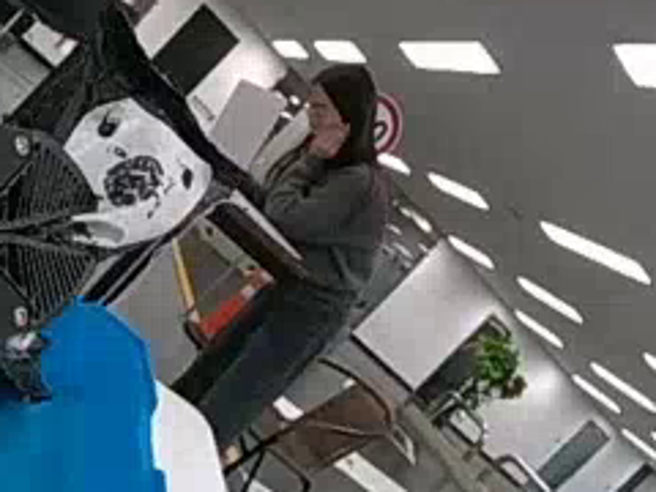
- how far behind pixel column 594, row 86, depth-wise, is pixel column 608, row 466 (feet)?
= 12.3
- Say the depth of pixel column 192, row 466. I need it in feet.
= 2.2
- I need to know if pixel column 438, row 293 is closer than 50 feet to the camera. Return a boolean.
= true
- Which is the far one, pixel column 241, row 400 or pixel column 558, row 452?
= pixel column 558, row 452
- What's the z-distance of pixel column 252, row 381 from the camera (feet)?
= 5.5
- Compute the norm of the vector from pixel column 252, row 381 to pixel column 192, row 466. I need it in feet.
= 3.3
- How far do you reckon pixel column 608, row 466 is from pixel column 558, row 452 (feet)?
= 1.8
